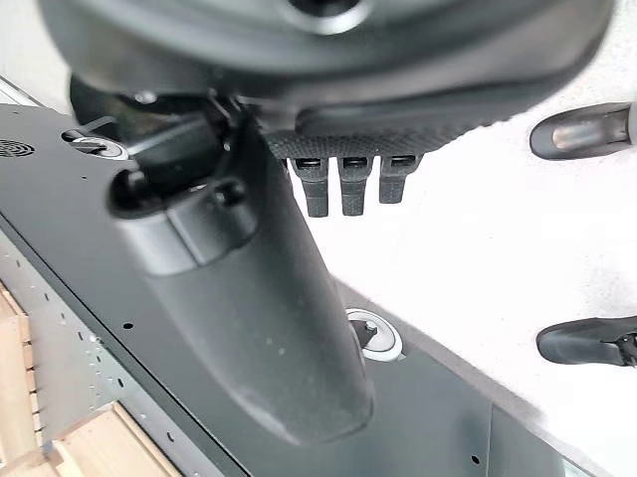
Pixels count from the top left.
How far is it from the surface at (x=283, y=133) over to the surface at (x=215, y=336)? Measure in cm. Round it.
5 cm
Roughly how far is the surface at (x=508, y=382) from the surface at (x=241, y=357) in the actual scene? Measure in cm. Round it.
60 cm
Out of the surface at (x=241, y=357) and the surface at (x=195, y=449), which one is the farther away?
the surface at (x=195, y=449)
I'd like the distance from the camera to the surface at (x=616, y=257). Measure in cm. Round it.
41 cm
Next: depth of the surface at (x=527, y=304) minus depth of the surface at (x=215, y=336). Measure in cm. Round it.
41 cm
Let me know whether the surface at (x=283, y=133) is farther from the camera than 3 cm. Reply YES or NO.
YES
